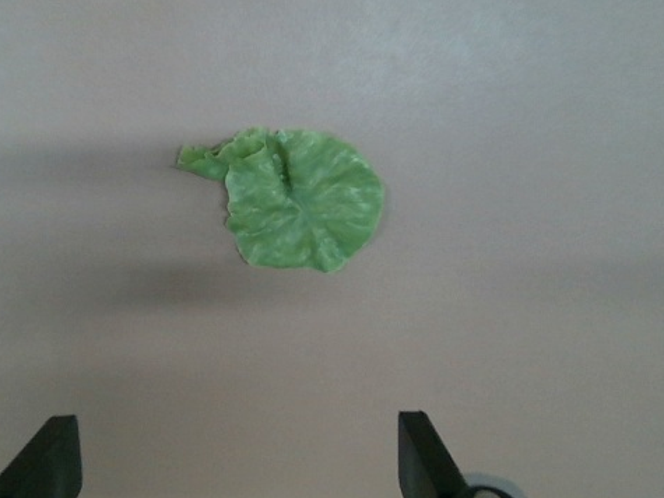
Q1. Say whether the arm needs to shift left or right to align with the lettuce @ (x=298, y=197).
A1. Right, I think.

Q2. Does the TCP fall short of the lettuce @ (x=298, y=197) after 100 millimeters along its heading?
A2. yes

